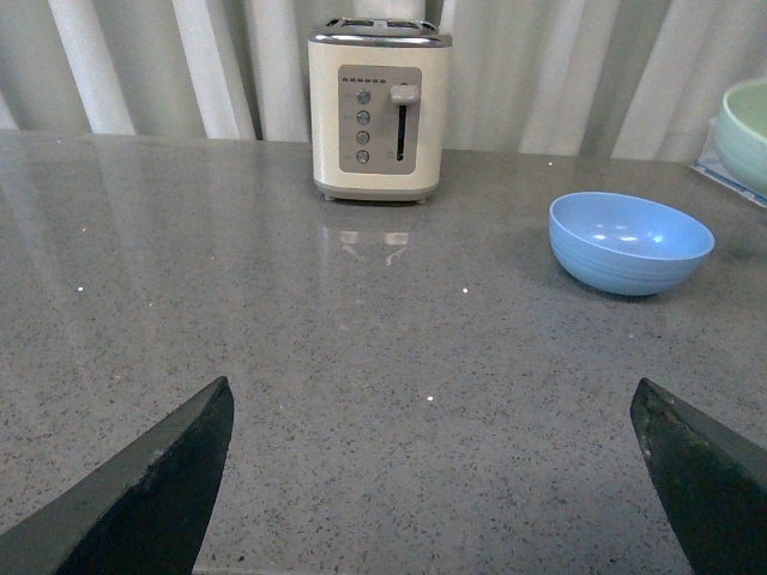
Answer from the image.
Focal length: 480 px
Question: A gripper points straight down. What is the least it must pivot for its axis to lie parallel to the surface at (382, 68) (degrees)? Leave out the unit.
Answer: 2

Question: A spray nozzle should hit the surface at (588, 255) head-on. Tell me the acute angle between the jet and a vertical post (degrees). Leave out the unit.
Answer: 72

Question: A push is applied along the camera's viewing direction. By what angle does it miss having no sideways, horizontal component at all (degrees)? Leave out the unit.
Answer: 59

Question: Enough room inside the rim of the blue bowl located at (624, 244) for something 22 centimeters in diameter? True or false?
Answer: false

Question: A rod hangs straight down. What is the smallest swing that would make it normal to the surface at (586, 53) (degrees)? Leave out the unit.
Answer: 84

